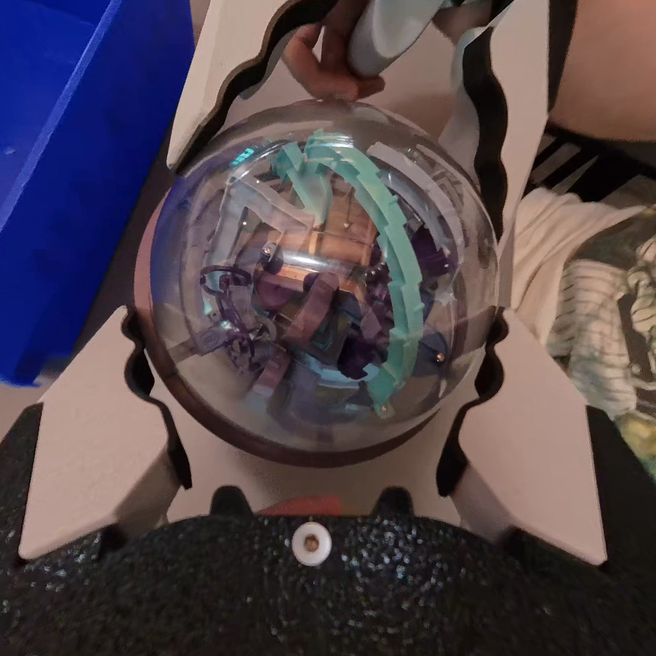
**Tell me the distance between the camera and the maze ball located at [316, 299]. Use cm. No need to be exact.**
10 centimetres

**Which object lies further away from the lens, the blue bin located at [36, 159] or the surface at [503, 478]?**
the blue bin located at [36, 159]

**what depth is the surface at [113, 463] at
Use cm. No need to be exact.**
6 centimetres

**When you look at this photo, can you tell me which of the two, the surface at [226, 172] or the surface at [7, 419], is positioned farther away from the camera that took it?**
the surface at [7, 419]

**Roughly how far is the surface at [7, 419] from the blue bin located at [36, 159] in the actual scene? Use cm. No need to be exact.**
16 centimetres

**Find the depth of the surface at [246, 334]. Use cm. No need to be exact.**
11 centimetres

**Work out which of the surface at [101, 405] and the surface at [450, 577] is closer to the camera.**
the surface at [450, 577]

